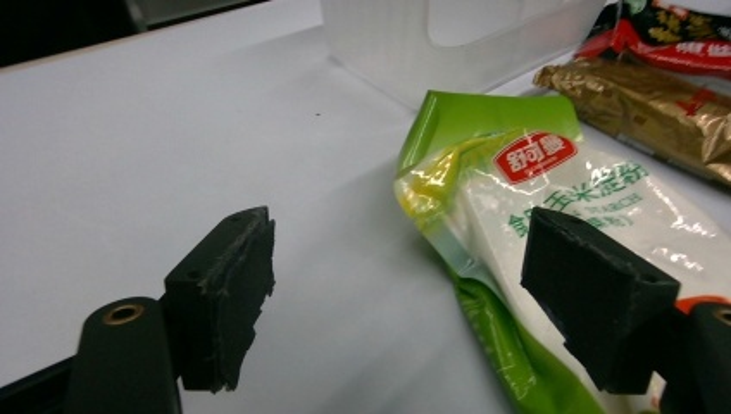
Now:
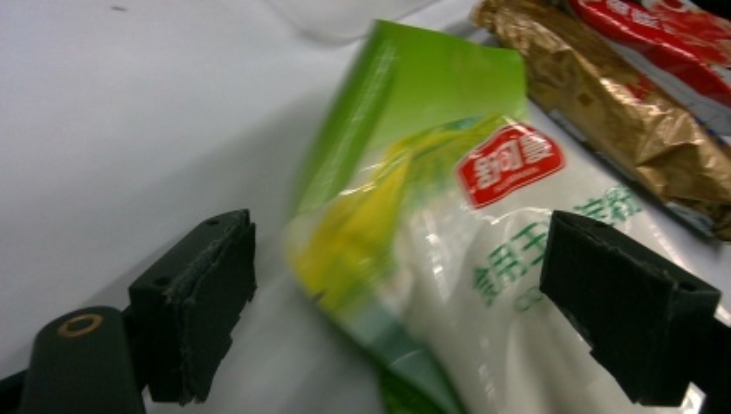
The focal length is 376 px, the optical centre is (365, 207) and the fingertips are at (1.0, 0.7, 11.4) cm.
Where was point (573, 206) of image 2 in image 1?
[588, 179]
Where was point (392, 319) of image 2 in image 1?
[458, 243]
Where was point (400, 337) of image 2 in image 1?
[465, 256]
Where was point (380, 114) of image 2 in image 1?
[434, 132]
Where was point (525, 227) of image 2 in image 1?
[550, 194]
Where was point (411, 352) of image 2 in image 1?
[472, 264]
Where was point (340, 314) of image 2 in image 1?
[425, 234]
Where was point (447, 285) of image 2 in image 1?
[490, 227]
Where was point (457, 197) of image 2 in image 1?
[496, 177]
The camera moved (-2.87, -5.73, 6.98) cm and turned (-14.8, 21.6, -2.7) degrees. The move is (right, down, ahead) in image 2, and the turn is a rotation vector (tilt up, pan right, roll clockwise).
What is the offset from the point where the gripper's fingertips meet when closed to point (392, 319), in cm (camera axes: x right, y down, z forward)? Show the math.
In image 1: (458, 243)
Lens distortion: small
Without the rotation = (458, 243) rotated by (14.8, -21.6, 2.7) degrees = (314, 145)
Disparity in y = 145 − 319 = -174 px
Pixels from centre = 145 − 207 = -62 px
Depth = (focal length × move down − pixels from centre × move ahead) / disparity = (376 × (-5.73) − (-62) × 6.98) / (-174) = (-2154.48 − (-432.76)) / (-174) = -1721.72 / (-174) = 9.9 cm
Right of the camera = (x − centre x) × depth / focal length = (392 − 365) × 9.9 / 376 = 0.7 cm
Down from the camera = (y − centre y) × depth / focal length = (319 − 207) × 9.9 / 376 = 2.9 cm
From the fingertips = (right, down, depth) − fingertips = (0.7, 2.9, 9.9) − (1.0, 0.7, 11.4) = (-0.3, 2.2, -1.5) cm
Between the fingers? maybe
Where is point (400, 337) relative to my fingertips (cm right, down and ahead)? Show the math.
In image 1: (465, 256)
Lens distortion: small
Without the rotation = (465, 256) rotated by (14.8, -21.6, 2.7) degrees = (320, 158)
Disparity in y = 158 − 337 = -179 px
Pixels from centre = 158 − 207 = -49 px
Depth = (focal length × move down − pixels from centre × move ahead) / disparity = (376 × (-5.73) − (-49) × 6.98) / (-179) = (-2154.48 − (-342.02)) / (-179) = -1812.46 / (-179) = 10.1 cm
Right of the camera = (x − centre x) × depth / focal length = (400 − 365) × 10.1 / 376 = 0.9 cm
Down from the camera = (y − centre y) × depth / focal length = (337 − 207) × 10.1 / 376 = 3.5 cm
From the fingertips = (right, down, depth) − fingertips = (0.9, 3.5, 10.1) − (1.0, 0.7, 11.4) = (-0.1, 2.8, -1.3) cm
Between the fingers? no
